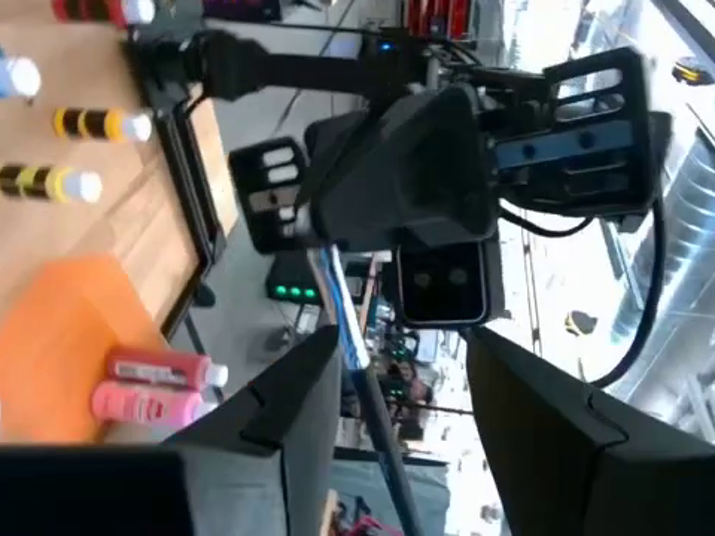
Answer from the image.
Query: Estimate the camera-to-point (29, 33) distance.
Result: 49.4 cm.
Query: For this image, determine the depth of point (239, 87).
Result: 65.5 cm.
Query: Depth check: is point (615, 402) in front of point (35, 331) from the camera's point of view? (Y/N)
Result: Y.
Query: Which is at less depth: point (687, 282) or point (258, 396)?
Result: Point (258, 396).
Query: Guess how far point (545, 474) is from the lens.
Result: 7.0 cm.
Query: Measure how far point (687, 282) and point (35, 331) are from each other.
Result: 344.7 cm.
